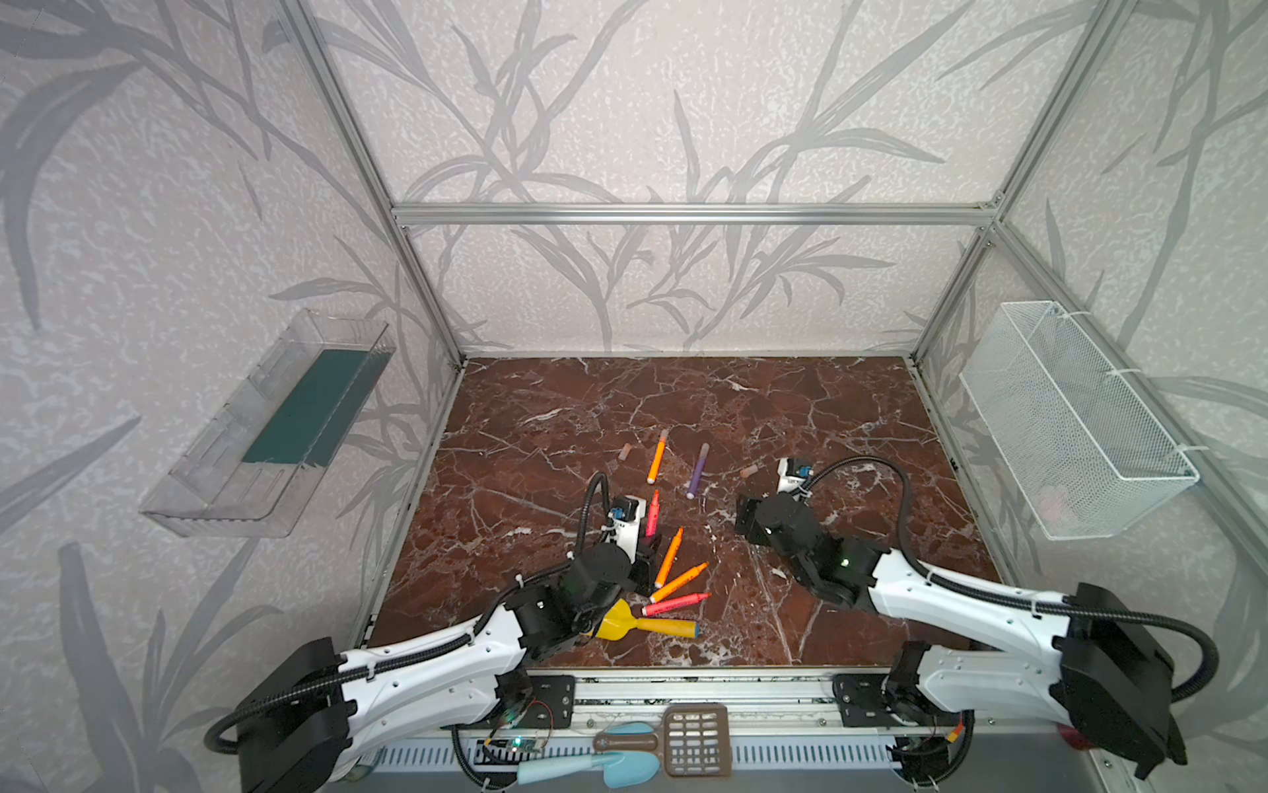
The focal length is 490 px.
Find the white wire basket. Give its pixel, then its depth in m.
(1073, 470), 0.785 m
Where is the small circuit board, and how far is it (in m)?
(522, 743), 0.718 m
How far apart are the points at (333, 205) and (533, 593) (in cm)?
73.3
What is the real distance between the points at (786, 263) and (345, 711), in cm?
103.3
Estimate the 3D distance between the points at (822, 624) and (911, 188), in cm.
83.7
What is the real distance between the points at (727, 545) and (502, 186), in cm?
81.2
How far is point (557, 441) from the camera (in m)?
1.077
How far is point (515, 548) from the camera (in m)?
0.919
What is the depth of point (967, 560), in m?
0.903
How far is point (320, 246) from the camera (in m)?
0.804
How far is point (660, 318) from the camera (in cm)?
120.0
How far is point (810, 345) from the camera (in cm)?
127.1
